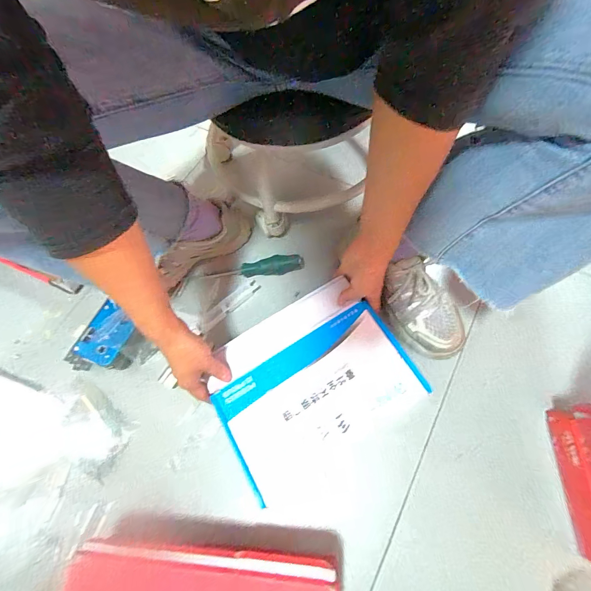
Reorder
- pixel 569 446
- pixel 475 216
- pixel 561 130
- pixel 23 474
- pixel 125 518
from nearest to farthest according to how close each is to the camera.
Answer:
pixel 561 130
pixel 475 216
pixel 569 446
pixel 125 518
pixel 23 474

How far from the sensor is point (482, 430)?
453 millimetres

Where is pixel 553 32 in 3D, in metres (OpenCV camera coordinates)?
(0.170, -0.173, 0.207)

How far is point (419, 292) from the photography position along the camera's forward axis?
0.453m

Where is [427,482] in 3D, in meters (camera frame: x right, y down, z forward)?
(0.174, 0.244, 0.441)

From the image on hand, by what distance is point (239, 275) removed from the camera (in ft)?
1.875

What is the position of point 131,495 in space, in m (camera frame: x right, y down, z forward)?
(-0.218, 0.265, 0.465)

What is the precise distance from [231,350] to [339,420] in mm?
178

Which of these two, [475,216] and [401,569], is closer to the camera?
[475,216]

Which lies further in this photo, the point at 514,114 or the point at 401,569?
the point at 401,569

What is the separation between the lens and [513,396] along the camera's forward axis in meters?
0.468

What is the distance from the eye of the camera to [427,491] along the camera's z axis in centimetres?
43.6

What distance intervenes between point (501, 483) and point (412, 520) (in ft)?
0.401

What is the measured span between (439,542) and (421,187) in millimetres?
421

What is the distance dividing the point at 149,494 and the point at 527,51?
61.3 cm

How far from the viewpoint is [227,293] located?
560mm

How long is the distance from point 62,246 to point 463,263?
0.401m

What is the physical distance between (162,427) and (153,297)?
0.796 feet

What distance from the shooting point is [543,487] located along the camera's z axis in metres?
0.414

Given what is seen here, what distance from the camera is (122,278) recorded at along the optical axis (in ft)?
1.091

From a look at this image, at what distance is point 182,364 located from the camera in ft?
1.318

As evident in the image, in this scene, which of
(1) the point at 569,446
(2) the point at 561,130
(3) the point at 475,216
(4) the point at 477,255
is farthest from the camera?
(1) the point at 569,446

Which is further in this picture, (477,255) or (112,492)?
(112,492)
